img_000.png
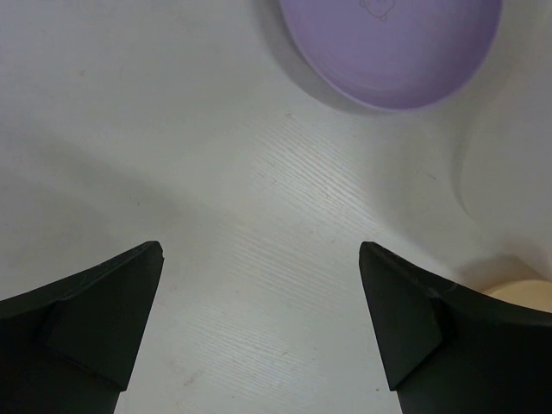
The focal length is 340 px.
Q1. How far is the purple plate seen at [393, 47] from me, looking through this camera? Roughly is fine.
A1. About 11in

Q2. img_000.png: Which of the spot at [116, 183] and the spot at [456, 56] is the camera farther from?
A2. The spot at [456, 56]

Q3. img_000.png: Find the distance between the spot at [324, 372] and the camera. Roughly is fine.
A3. About 12in

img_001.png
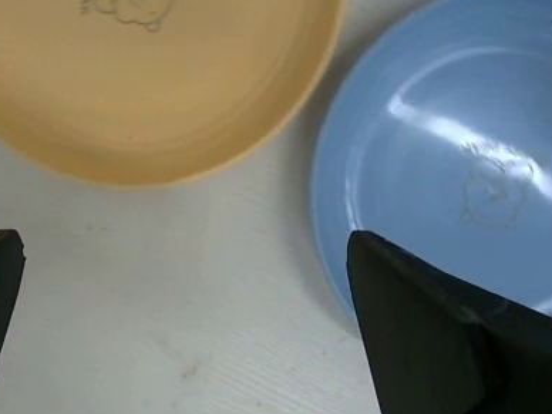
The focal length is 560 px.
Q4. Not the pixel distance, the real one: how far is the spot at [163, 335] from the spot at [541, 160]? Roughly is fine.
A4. About 9in

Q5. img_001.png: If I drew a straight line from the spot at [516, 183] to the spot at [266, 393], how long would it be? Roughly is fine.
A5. About 7in

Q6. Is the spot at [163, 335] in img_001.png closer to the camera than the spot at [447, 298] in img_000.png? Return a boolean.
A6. False

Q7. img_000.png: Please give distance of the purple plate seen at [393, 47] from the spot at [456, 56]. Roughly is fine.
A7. About 2in

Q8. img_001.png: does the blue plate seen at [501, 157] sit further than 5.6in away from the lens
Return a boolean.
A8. True

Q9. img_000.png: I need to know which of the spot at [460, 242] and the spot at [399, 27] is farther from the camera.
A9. The spot at [460, 242]

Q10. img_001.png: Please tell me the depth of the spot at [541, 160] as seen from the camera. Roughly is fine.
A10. About 12in

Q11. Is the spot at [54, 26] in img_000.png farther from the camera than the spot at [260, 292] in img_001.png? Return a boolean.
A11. False

